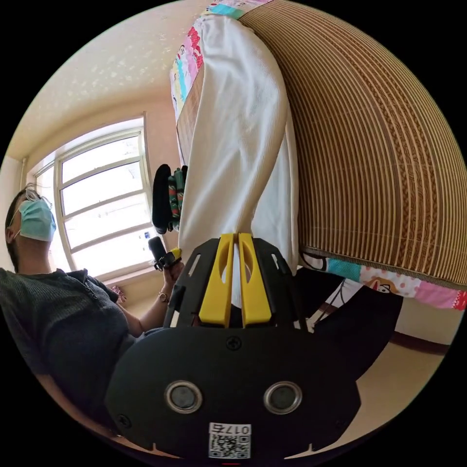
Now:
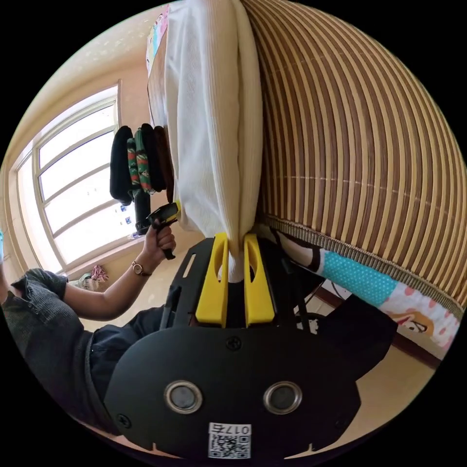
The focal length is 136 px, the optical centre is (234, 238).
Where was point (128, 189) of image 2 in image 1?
[169, 221]
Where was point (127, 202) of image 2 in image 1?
[165, 231]
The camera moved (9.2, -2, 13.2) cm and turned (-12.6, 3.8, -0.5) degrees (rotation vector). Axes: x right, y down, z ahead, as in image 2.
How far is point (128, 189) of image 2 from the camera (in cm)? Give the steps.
In image 1: (169, 221)
Lens distortion: too large to triangulate
Depth by eye ≈ 50.9 cm
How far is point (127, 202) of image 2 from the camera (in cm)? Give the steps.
In image 1: (165, 231)
Lens distortion: too large to triangulate
Depth by eye ≈ 56.6 cm
